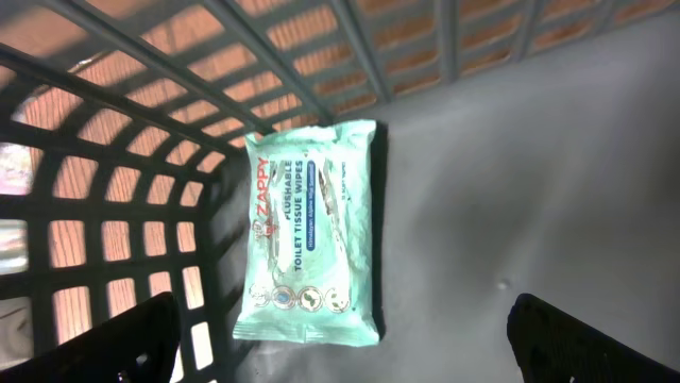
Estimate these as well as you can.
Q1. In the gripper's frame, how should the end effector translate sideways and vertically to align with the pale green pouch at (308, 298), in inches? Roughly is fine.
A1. 1 inch left / 3 inches down

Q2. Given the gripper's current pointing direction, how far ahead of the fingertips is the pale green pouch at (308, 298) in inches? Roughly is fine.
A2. Approximately 3 inches

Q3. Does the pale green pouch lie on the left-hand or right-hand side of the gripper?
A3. Left

